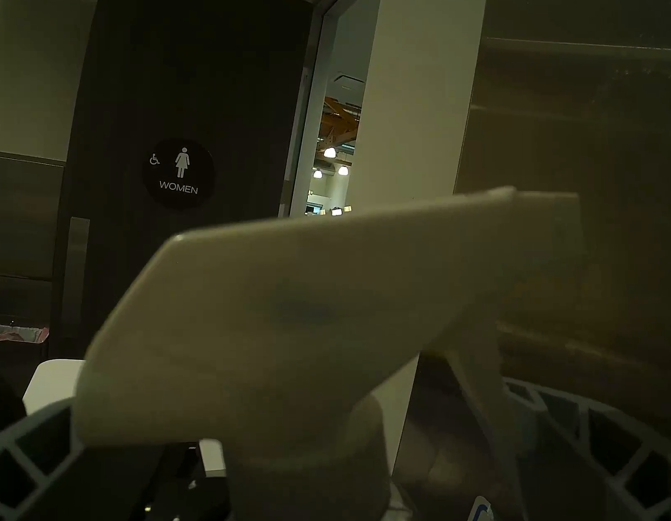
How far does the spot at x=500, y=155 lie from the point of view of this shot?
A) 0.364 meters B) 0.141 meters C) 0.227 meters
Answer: C) 0.227 meters
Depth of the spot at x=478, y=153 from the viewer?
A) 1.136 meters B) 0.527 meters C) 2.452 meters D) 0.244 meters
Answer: D) 0.244 meters
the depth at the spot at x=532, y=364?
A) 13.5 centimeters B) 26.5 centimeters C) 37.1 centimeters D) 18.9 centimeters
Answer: D) 18.9 centimeters
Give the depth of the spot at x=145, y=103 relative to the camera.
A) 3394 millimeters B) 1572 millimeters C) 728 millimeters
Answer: B) 1572 millimeters
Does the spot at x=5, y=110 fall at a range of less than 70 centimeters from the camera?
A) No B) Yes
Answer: A) No
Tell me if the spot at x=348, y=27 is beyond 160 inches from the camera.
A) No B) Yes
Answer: A) No
